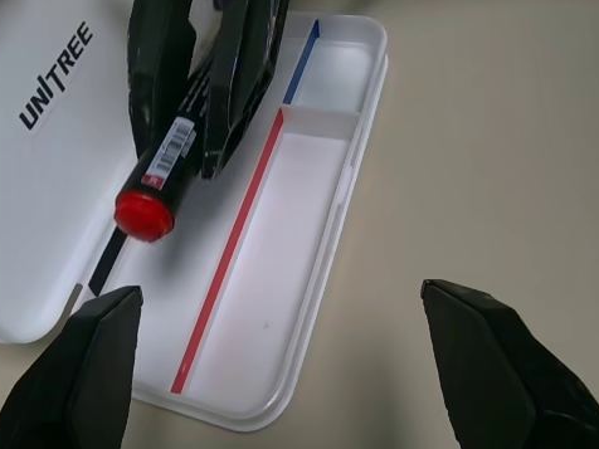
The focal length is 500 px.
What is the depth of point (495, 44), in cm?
24.1
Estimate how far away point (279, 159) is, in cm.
22.1
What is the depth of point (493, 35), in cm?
24.4
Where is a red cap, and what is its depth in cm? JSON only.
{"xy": [144, 216], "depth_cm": 14.3}
